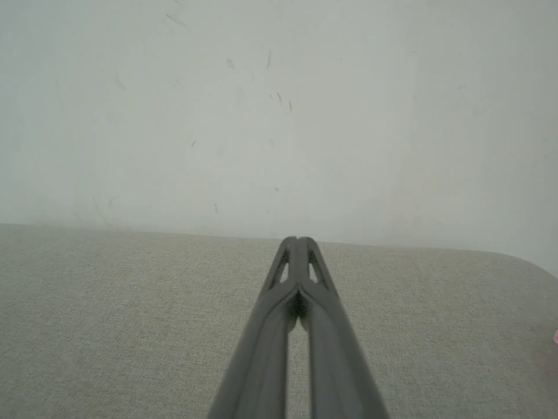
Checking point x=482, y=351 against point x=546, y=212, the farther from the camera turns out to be point x=546, y=212.
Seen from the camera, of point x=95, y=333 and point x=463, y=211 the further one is point x=463, y=211.
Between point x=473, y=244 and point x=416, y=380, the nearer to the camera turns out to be point x=416, y=380.
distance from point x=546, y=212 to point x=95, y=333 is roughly 28 inches
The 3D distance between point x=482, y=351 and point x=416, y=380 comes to 3 inches.
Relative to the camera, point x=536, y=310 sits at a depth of 12 inches.
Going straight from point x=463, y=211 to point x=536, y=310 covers 10 inches.
